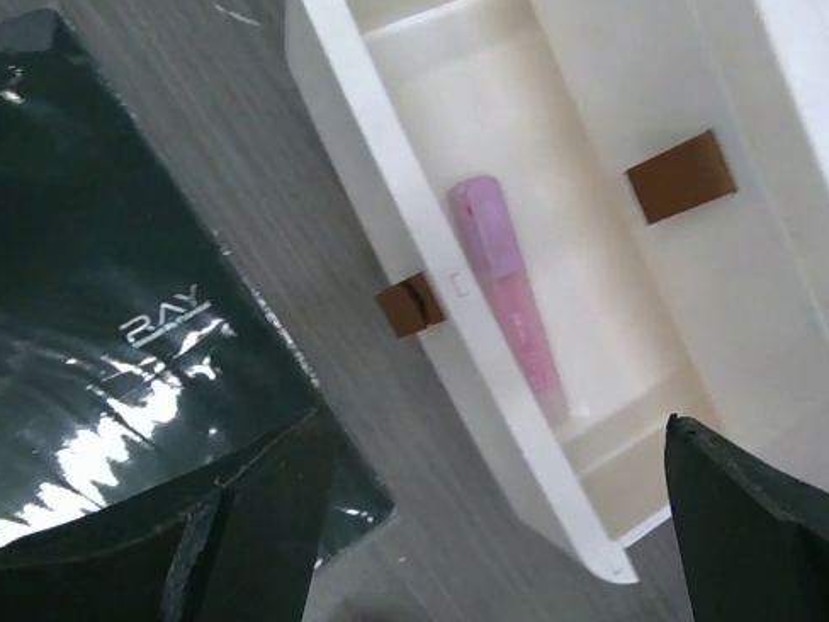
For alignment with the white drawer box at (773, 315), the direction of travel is right.
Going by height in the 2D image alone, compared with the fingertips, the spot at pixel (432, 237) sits higher.
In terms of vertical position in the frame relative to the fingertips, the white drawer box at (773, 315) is further up.
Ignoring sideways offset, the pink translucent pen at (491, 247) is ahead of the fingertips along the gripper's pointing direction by 14.0 cm.
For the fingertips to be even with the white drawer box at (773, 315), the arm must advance 6.0 cm.
